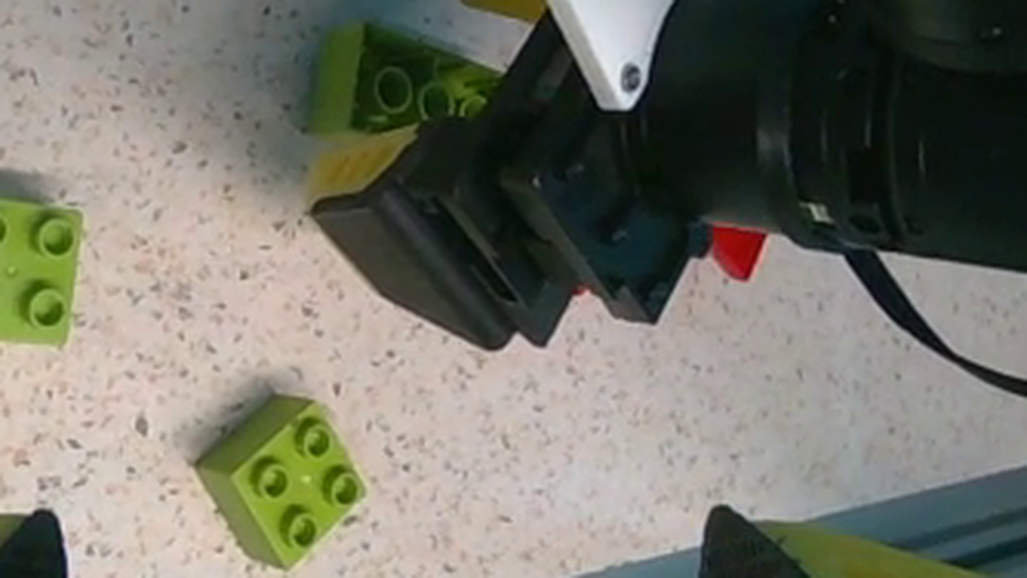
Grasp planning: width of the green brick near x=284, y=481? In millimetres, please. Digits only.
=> 36
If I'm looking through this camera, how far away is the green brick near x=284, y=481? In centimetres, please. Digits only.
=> 30.6
